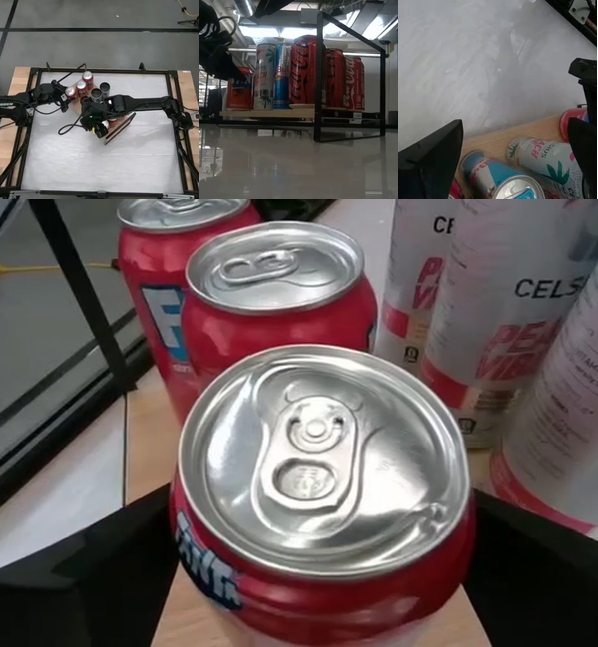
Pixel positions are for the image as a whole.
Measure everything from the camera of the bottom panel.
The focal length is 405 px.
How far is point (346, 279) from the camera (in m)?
0.116
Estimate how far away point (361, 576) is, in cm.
6.2
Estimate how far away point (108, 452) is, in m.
0.296
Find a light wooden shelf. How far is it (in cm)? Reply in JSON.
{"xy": [147, 453], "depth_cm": 23.4}
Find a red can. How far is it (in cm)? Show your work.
Pixel: (321, 509)
Opposite edges: (173, 495), (472, 495)
Apparent size = 472 − 173 = 299 px
True size ≈ 5.4 cm
Depth = focal length × true size / apparent size = 405 × 5.4 / 299 = 7.3 cm
